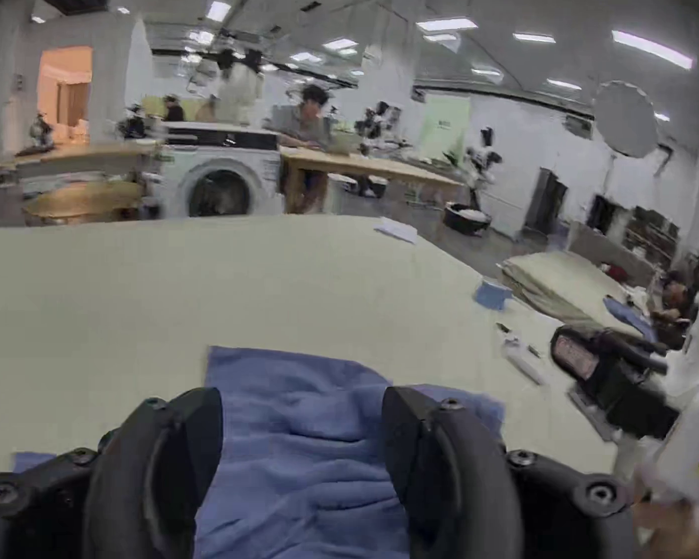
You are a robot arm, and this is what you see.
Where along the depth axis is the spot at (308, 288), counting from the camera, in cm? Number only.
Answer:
60.1
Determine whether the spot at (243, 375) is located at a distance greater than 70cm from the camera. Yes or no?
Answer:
No
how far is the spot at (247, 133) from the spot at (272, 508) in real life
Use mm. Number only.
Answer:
1376
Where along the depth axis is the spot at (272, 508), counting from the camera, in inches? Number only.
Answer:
8.5
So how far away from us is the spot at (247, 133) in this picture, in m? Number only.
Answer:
1.165
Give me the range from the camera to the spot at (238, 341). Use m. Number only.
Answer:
0.408
